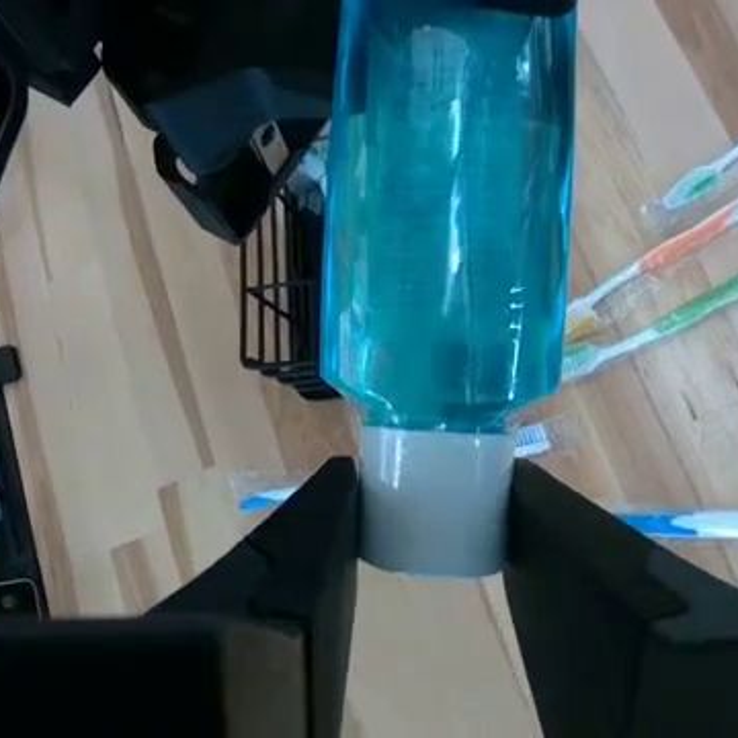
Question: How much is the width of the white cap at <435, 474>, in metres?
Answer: 0.019 metres

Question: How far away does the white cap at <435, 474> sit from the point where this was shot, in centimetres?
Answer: 8.8 centimetres

